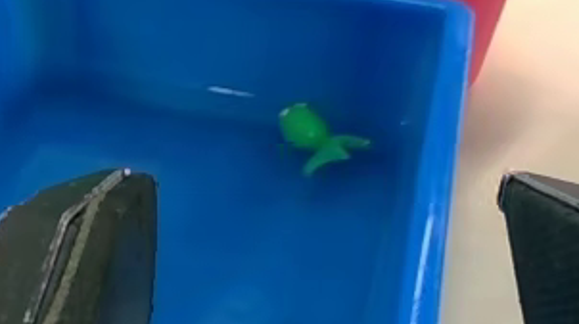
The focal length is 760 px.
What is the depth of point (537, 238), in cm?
8.6
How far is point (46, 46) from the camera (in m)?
0.31
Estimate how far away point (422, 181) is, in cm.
21.3
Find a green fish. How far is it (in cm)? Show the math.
Position in the image: (303, 125)
Edge pixels: (309, 108), (338, 160)
Size in the image = √((338 − 309)² + (160 − 108)²) = 60 px
Real size ≈ 2.4 cm
Depth = focal length × real size / size in the image = 760 × 2.4 / 60 = 30.4 cm
